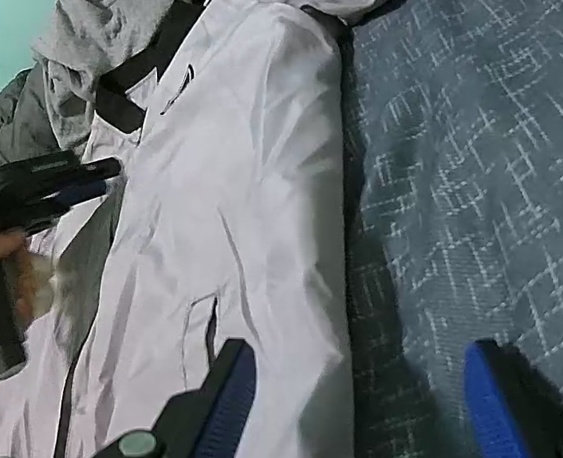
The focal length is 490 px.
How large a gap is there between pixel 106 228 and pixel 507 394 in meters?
0.35

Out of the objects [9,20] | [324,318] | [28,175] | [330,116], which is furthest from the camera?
[9,20]

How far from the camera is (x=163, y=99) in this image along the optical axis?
1.407 ft

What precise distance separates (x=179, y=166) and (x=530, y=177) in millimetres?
208

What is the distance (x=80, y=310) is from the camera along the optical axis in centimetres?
35.2

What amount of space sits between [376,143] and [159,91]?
32.8cm

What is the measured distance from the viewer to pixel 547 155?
0.366ft

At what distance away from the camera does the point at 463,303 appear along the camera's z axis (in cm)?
11.9

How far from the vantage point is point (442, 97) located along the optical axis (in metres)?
0.15

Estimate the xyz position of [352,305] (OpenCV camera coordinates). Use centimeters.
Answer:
(2.2, 2.3, 14.8)

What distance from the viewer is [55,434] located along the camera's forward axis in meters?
0.29

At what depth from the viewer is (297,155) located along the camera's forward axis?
179 millimetres

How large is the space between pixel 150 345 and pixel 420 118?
0.15 metres

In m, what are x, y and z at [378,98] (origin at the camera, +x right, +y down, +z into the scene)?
(0.036, -0.050, 0.179)

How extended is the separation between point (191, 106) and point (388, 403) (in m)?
0.23

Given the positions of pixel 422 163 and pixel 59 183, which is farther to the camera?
pixel 59 183

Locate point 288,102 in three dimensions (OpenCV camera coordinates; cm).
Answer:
(0.2, -5.4, 20.5)

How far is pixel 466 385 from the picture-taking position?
0.347ft

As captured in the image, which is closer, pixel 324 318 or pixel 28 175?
pixel 324 318

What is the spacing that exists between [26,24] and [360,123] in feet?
4.47

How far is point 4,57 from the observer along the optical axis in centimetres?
123.8

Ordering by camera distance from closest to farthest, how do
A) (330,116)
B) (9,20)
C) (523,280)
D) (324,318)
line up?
1. (523,280)
2. (324,318)
3. (330,116)
4. (9,20)
